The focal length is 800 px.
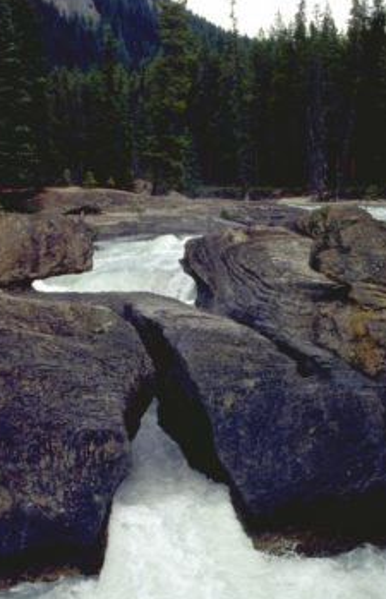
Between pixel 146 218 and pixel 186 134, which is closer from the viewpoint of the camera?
pixel 146 218

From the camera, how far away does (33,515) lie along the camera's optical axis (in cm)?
1019

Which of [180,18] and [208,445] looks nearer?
[208,445]

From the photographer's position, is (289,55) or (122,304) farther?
(289,55)

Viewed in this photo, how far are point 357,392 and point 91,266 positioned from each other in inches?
455

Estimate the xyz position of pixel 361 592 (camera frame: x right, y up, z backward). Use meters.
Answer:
(2.15, -3.74, -9.93)

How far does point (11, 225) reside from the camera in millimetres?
20417

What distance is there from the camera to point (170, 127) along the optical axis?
5586 cm

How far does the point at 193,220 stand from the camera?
34837 mm

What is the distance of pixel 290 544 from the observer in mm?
11099

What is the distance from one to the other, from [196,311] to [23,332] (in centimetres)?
324

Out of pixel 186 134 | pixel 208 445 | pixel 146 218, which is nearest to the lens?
pixel 208 445

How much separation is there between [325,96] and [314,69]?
2.50m

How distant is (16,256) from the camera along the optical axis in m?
20.2

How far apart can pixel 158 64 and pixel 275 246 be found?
44082 mm

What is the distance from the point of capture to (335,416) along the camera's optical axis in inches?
452

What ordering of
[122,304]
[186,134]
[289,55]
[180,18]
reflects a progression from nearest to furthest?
1. [122,304]
2. [180,18]
3. [186,134]
4. [289,55]

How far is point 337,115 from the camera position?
234 feet

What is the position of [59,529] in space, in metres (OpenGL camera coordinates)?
(-1.78, -3.05, -10.32)

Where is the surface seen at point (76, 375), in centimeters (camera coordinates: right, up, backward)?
(-165, -107, -1117)

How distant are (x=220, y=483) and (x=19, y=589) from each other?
343 centimetres

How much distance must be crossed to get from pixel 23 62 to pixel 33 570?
3727 cm

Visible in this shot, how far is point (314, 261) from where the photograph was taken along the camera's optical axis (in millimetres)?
13595
